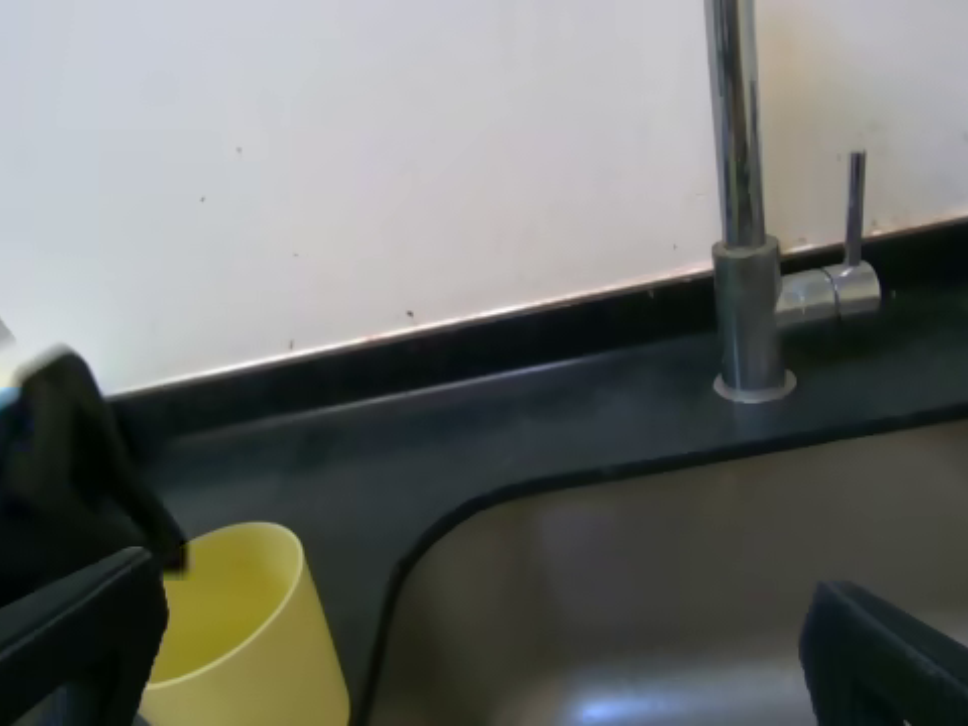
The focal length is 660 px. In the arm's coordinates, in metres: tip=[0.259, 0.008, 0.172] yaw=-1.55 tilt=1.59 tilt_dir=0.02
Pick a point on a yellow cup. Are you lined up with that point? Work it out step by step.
Yellow cup: pixel (247, 664)
Where the gripper would land if lowered straight down: below the image
Gap right in the image ≈ -0.104 m
Gap up in the image ≈ 0.072 m
Image right, in the arm's axes = (cos(yaw), sin(yaw)) = (cos(-1.55), sin(-1.55)) = (0.021, -1.000)
Image up, in the arm's axes = (-sin(yaw), cos(yaw)) = (1.000, 0.021)
Move = gap right × image right + gap up × image up = -0.104 × (0.021, -1.000) + 0.072 × (1.000, 0.021) = (0.070, 0.106) m
New position = tip + move = (0.259, 0.008) + (0.070, 0.106) = (0.329, 0.114) m
Length of the move = √(0.070² + 0.106²) = 0.127 m
Lined up (within 0.02 m)? 0.127 ≥ 0.02, so no
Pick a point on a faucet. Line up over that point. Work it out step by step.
Faucet: pixel (765, 301)
Where the gripper would land if lowered straight down: below the image
Gap right in the image ≈ 0.133 m
Gap up in the image ≈ 0.284 m
Image right, in the arm's axes = (cos(yaw), sin(yaw)) = (cos(-1.55), sin(-1.55)) = (0.021, -1.000)
Image up, in the arm's axes = (-sin(yaw), cos(yaw)) = (1.000, 0.021)
Move = gap right × image right + gap up × image up = 0.133 × (0.021, -1.000) + 0.284 × (1.000, 0.021) = (0.287, -0.127) m
New position = tip + move = (0.259, 0.008) + (0.287, -0.127) = (0.546, -0.119) m
Length of the move = √(0.287² + (-0.127)²) = 0.314 m
Lined up before moving (within 0.02 m)? 0.314 ≥ 0.02, so no
